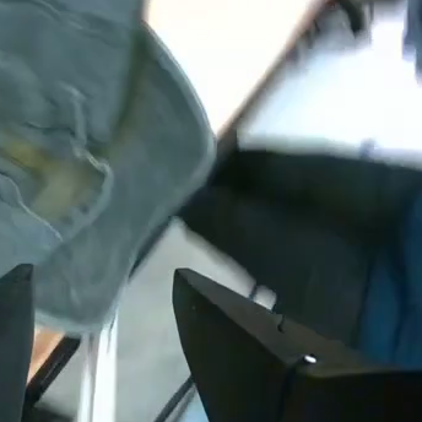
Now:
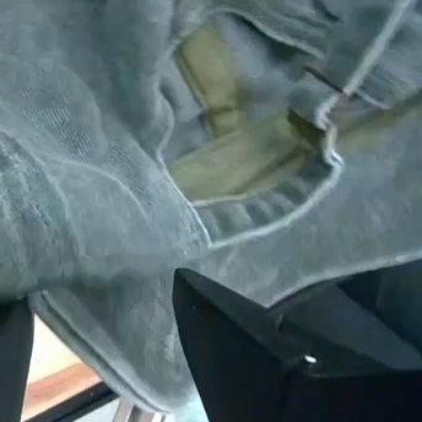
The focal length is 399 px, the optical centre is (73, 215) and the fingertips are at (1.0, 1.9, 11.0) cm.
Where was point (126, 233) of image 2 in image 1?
[12, 248]
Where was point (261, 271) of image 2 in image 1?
[119, 232]
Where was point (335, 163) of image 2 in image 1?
[104, 169]
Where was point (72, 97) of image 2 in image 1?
out of view
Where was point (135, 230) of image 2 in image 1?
[15, 249]
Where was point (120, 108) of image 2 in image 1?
out of view
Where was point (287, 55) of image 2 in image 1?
[51, 130]
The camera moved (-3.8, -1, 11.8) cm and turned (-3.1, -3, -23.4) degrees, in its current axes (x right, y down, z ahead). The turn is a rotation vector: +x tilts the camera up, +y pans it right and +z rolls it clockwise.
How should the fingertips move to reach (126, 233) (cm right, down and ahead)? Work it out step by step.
Same point in image 1: (12, 248)
Lens distortion: small
With the camera's turn undone = (12, 248) rotated by (3.1, 3, 23.4) degrees = (29, 204)
Shift in x = 29 − 126 = -97 px
Pixels from centre = 29 − 73 = -44 px
Depth = (focal length × move right − pixels from centre × move ahead) / shift = (399 × (-3.8) − (-44) × 11.8) / (-97) = (-1516.2 − (-519.2)) / (-97) = -997 / (-97) = 10.3 cm
Right of the camera = (x − centre x) × depth / focal length = (126 − 73) × 10.3 / 399 = 1.4 cm
Down from the camera = (y − centre y) × depth / focal length = (233 − 215) × 10.3 / 399 = 0.5 cm
Offset = (right, down, depth) − fingertips = (1.4, 0.5, 10.3) − (1.0, 1.9, 11.0) = (0.4, -1.4, -0.7) cm
Between the fingers? maybe
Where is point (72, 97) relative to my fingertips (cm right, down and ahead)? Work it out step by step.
Same point in image 1: out of view, so can't triangulate
Estimated depth ≈ 10.5 cm
Right of the camera = (x − centre x) × depth / focal length = (72 − 73) × 10.5 / 399 = 0.0 cm
Down from the camera = (y − centre y) × depth / focal length = (97 − 215) × 10.5 / 399 = -3.1 cm
Offset = (right, down, depth) − fingertips = (0.0, -3.1, 10.5) − (1.0, 1.9, 11.0) = (-1.0, -5.0, -0.5) cm
Between the fingers? no
